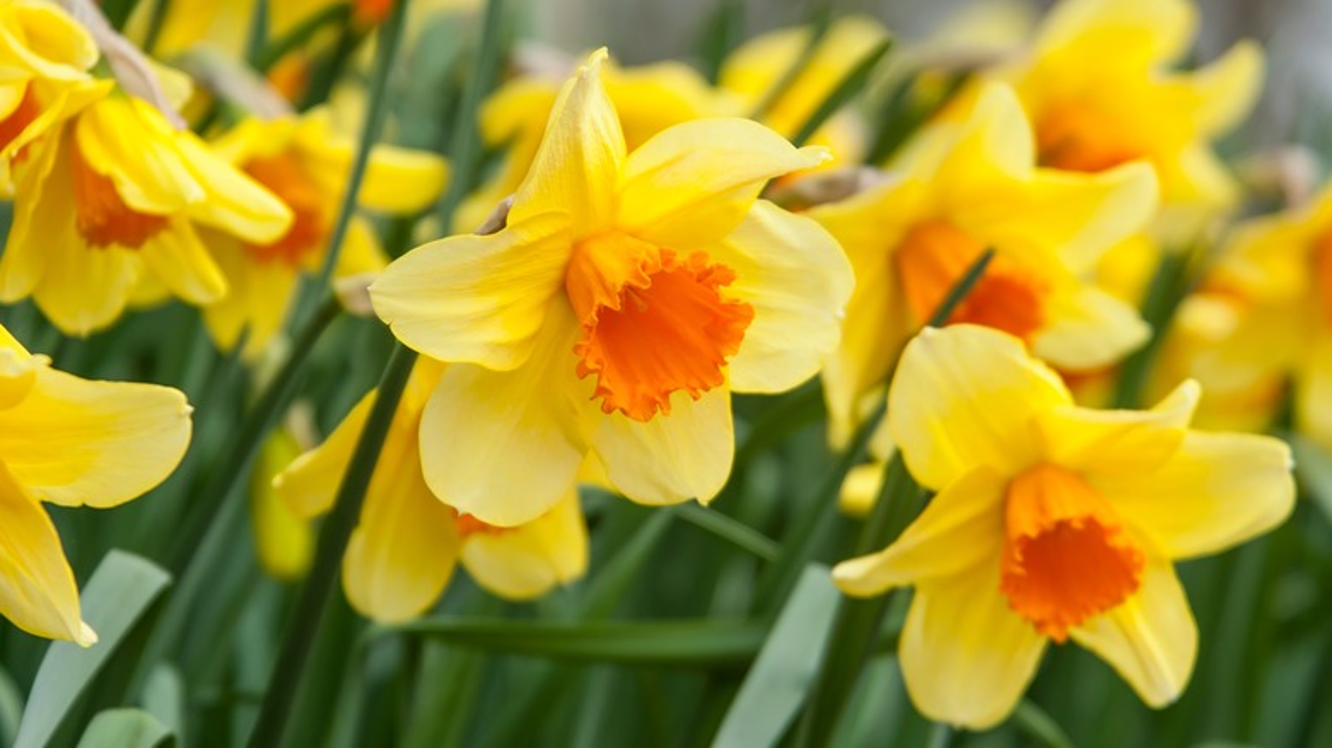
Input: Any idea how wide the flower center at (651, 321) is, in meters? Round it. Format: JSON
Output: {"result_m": 0.03}
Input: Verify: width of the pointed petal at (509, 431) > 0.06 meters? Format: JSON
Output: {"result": false}
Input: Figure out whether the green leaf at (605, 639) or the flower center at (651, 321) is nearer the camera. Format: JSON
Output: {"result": "flower center"}
